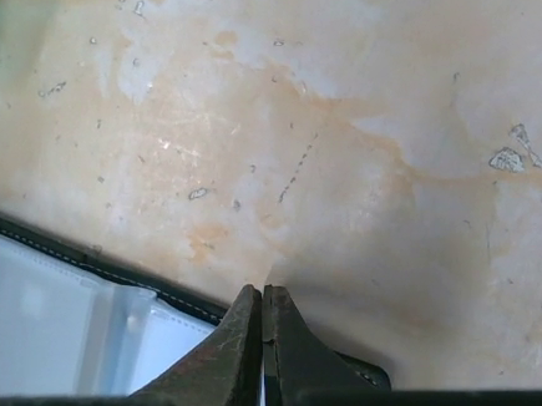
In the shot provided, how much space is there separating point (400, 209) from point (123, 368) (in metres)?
0.098

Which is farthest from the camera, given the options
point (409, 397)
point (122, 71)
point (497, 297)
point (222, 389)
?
point (122, 71)

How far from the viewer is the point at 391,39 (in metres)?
0.139

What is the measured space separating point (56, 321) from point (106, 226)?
35 mm

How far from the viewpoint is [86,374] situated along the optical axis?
0.170 meters

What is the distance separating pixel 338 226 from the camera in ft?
0.483

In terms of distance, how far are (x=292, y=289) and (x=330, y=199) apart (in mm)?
28

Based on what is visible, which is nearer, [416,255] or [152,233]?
[416,255]

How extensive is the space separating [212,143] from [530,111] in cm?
8.5

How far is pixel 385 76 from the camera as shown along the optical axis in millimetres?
141

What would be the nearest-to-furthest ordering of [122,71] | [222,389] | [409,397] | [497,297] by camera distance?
[409,397], [222,389], [497,297], [122,71]

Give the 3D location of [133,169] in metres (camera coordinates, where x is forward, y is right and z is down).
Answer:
(0.169, -0.043, -0.010)

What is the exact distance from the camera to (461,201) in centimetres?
13.6

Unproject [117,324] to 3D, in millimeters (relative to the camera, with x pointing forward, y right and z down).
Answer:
(168, -48, 38)

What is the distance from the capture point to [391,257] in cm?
14.3

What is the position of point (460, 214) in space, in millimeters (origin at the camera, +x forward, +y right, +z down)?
(136, 48, 3)

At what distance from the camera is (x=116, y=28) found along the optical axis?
168mm

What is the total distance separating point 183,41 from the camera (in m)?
0.160

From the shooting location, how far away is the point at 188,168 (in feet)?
0.532

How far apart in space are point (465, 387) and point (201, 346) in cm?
7.8

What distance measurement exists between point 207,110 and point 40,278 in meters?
0.078

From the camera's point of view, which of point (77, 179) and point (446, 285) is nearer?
point (446, 285)
